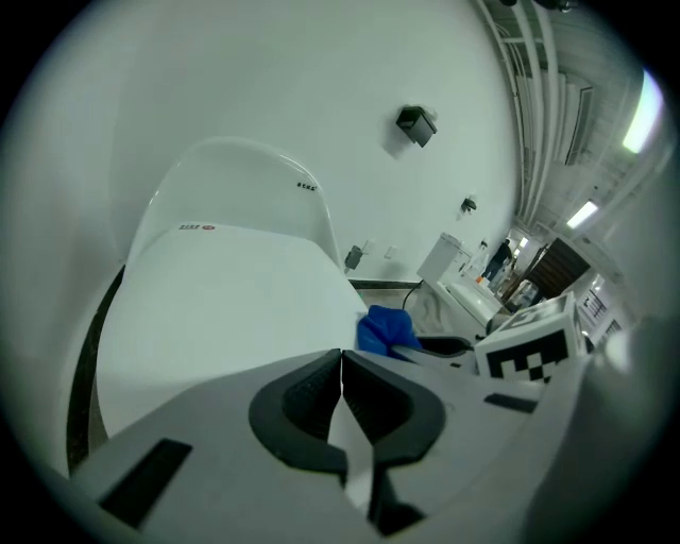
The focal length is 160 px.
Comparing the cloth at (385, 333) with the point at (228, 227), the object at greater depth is the point at (228, 227).
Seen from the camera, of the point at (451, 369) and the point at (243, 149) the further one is the point at (243, 149).
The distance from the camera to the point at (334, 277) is 31 cm.
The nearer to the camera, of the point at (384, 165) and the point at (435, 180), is the point at (384, 165).
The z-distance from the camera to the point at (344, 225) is 82 cm.
